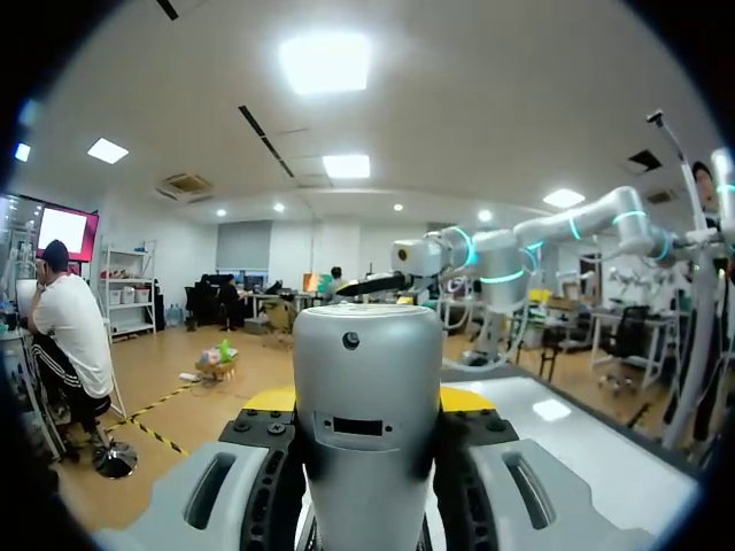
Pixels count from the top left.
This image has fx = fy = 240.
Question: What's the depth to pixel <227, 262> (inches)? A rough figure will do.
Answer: Estimated at 192 in.

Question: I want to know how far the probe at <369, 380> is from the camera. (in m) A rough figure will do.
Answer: Maybe 0.07 m.

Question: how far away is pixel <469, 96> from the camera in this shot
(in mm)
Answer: That's 1510 mm.

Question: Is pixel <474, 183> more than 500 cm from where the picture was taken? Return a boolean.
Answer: False

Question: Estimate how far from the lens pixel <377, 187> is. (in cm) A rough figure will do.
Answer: Roughly 379 cm.

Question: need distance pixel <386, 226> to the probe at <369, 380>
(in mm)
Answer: That's roughly 5053 mm.

